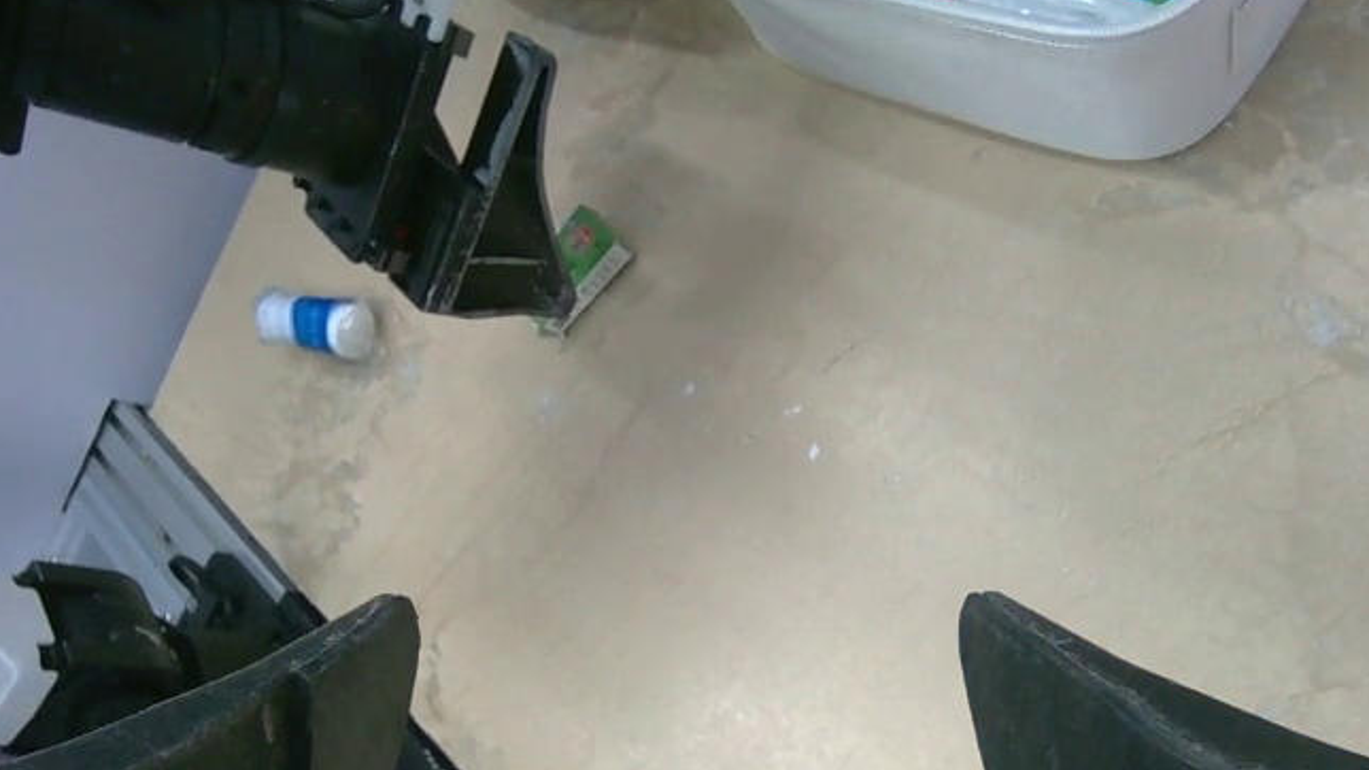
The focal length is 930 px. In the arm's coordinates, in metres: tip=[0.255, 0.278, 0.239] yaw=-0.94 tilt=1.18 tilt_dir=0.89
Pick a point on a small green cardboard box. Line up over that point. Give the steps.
Small green cardboard box: pixel (596, 254)
Spot straight below the gripper: (1017, 663)
Gap right in the image: about -0.178 m
Gap up in the image: about 0.198 m
Image right, in the arm's axes = (cos(yaw), sin(yaw)) = (cos(-0.94), sin(-0.94)) = (0.590, -0.808)
Image up, in the arm's axes = (-sin(yaw), cos(yaw)) = (0.808, 0.590)
Move = gap right * image right + gap up * image up = -0.178 * (0.590, -0.808) + 0.198 * (0.808, 0.590) = (0.055, 0.261) m
Target = tip + move = (0.255, 0.278) + (0.055, 0.261) = (0.310, 0.539) m
Length of the move = sqrt(0.055^2 + 0.261^2) = 0.267 m
Lined up before the move (within 0.02 m)? 0.267 >= 0.02, so no
